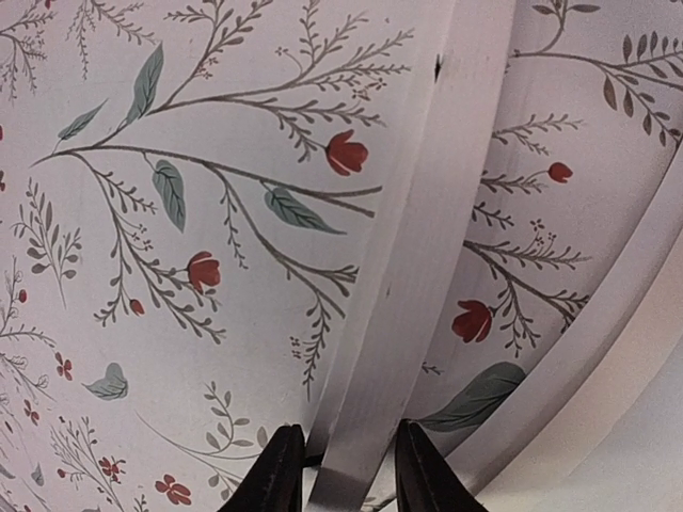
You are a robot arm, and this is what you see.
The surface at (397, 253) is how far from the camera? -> 0.090 meters
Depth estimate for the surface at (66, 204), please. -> 0.109 meters
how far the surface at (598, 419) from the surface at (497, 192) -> 0.078 meters
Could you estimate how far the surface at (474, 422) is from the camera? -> 0.093 meters
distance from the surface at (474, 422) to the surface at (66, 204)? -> 0.158 meters
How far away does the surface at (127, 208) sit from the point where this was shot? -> 0.104 meters
